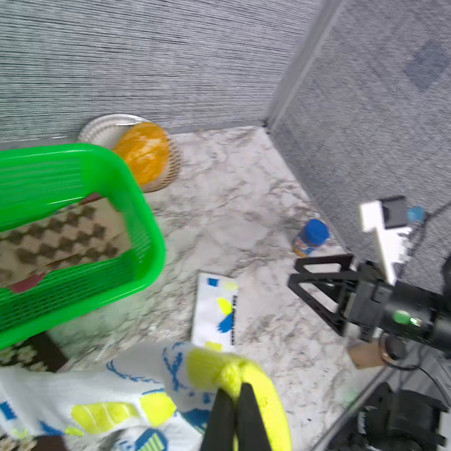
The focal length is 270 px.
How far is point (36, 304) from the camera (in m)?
0.41
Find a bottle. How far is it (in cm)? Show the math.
Location: (313, 235)
Edges: (298, 254), (323, 223)
Size in pixels = sqrt((323 - 298)**2 + (254 - 223)**2) = 40 px
Actual size ~ 9.1 cm
Depth = focal length * actual size / size in pixels = 270 * 9.1 / 40 = 61.4 cm
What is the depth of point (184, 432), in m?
0.40
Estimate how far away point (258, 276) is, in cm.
58.7
